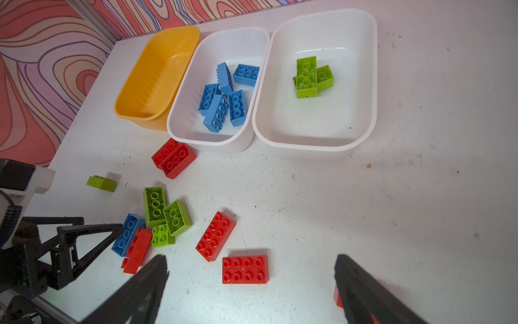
Should someone push the blue lego at (133, 222) rightward, as the camera sees it, to bring it within the gripper's reach?
A. no
B. yes

B

If you rotated this photo by 180 degrees, would the red lego at (222, 225) be the lower of the two, compared with the blue brick at (218, 109)?
A. no
B. yes

A

A hand reaching in from which edge of the photo is more likely to knock the blue lego at (133, 222), right or left?
A. right
B. left

B

